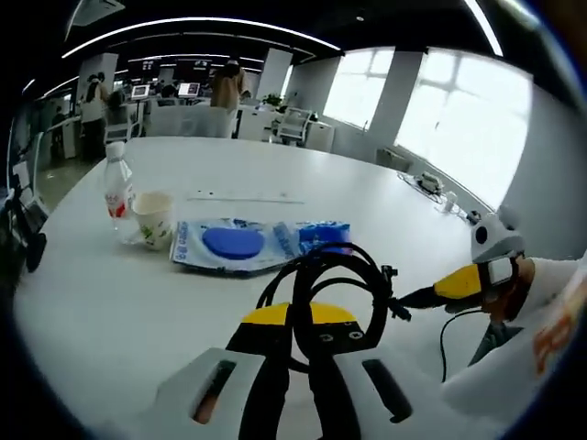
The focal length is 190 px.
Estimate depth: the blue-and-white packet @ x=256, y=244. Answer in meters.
Approx. 0.329 meters

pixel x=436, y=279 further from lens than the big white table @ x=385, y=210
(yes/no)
No

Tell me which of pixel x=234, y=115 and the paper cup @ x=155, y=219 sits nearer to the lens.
The paper cup @ x=155, y=219

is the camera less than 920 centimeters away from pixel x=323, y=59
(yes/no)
Yes

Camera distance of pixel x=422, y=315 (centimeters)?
Approx. 29.0 centimeters

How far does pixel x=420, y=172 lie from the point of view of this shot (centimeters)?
Approx. 211.4 centimeters

